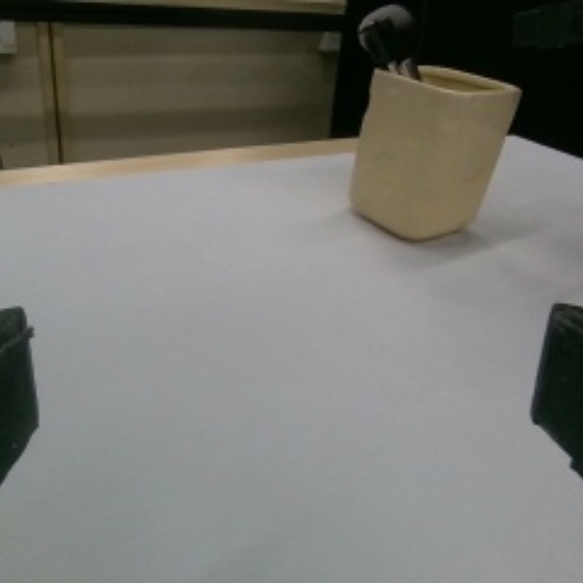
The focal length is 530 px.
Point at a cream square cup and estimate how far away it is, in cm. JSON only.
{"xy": [436, 122], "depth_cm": 33.8}
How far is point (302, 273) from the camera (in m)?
0.338
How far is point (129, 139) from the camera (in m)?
1.586
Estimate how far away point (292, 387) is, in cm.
24.7
